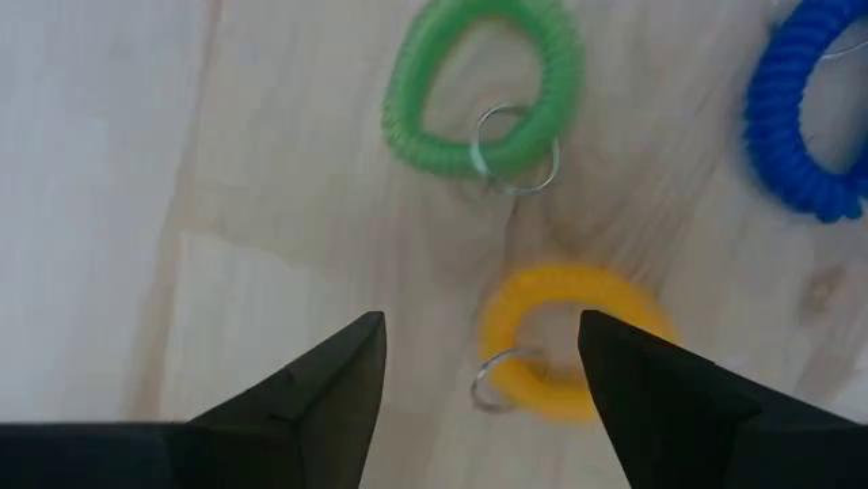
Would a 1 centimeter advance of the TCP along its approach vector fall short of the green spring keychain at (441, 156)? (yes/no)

yes

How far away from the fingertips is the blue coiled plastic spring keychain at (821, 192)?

9.2 centimeters

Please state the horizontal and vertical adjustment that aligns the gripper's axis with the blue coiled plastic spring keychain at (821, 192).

right: 8.6 centimeters, up: 3.2 centimeters

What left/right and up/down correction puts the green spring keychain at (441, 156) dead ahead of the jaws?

left: 0.9 centimeters, up: 3.8 centimeters

